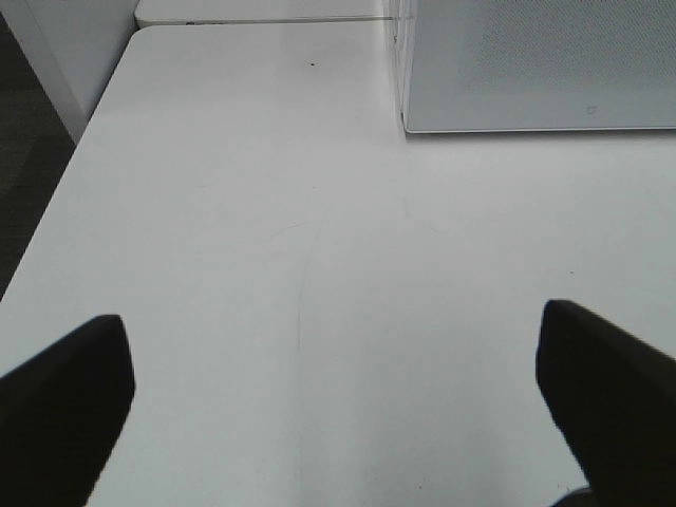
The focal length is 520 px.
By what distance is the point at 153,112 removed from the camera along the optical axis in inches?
23.25

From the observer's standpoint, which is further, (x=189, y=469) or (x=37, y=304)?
(x=37, y=304)

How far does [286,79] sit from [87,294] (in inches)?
13.12

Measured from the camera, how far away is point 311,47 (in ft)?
2.186

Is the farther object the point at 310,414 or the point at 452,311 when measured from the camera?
the point at 452,311

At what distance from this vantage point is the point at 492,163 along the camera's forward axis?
0.516m

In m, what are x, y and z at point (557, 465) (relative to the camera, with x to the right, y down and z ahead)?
(0.142, 0.151, 0.338)

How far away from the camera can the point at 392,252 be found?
1.478 feet

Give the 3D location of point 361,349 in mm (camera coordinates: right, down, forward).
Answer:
(19, 89, 393)

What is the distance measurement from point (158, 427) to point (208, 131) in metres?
0.318

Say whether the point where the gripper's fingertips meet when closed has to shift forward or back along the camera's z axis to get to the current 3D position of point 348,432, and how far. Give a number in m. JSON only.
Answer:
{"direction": "forward", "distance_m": 0.233}

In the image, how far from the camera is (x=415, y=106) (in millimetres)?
503

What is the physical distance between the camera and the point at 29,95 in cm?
180.8

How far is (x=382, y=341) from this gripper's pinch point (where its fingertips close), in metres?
0.283

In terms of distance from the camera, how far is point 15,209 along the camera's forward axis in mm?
1465

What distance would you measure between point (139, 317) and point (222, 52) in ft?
1.266

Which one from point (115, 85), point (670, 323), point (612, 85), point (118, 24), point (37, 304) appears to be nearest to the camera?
point (670, 323)

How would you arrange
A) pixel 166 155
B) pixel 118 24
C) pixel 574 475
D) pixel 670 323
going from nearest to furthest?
pixel 574 475 < pixel 670 323 < pixel 166 155 < pixel 118 24

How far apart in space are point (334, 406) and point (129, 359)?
267 mm

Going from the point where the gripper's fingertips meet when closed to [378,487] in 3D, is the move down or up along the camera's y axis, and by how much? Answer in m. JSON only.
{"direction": "down", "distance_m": 0.130}

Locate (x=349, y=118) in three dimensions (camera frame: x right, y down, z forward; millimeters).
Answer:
(14, -123, 572)

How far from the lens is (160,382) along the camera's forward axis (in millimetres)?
382

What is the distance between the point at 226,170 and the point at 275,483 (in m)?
0.300

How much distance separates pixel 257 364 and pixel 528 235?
0.841 feet

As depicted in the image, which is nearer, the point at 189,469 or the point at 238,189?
the point at 189,469

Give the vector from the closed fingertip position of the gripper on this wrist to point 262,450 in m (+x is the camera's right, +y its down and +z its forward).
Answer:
(-0.049, 0.114, 0.227)

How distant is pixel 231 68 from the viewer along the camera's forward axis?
642 mm
